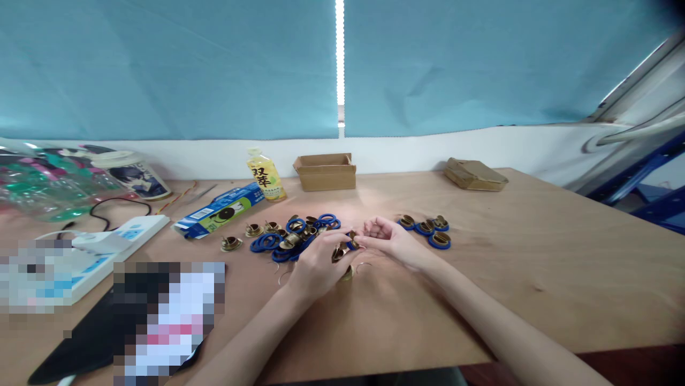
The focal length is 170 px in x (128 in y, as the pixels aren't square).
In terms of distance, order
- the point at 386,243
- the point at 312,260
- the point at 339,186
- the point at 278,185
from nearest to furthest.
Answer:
the point at 312,260 → the point at 386,243 → the point at 278,185 → the point at 339,186

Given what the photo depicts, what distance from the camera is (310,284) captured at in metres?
0.214

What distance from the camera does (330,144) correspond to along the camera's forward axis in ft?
2.174

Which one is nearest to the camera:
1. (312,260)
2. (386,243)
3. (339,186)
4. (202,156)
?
(312,260)

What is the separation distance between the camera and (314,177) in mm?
509

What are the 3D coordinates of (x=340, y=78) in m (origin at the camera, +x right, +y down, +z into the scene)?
(-0.026, -0.417, 0.472)

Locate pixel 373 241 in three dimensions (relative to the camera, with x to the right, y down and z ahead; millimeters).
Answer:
(36, 101, 253)

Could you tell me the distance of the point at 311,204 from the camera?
1.646 feet

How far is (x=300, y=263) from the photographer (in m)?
0.219

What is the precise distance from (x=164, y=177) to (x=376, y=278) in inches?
34.71

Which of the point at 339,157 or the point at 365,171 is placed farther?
the point at 365,171

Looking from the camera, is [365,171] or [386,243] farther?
[365,171]

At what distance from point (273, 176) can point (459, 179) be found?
58.7 centimetres

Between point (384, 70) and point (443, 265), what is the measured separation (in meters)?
0.617

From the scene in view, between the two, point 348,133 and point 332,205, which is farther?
point 348,133

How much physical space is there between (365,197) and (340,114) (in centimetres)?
35.3

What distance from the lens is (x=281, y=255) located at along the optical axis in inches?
13.37

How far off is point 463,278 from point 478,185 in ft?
1.389

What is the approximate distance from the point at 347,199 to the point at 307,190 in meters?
0.149

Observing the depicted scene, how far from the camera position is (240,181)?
0.642m

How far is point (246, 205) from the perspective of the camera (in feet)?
1.566

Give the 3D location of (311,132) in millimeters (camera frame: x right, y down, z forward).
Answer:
(-121, -240, 527)

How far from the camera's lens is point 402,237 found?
10.24 inches
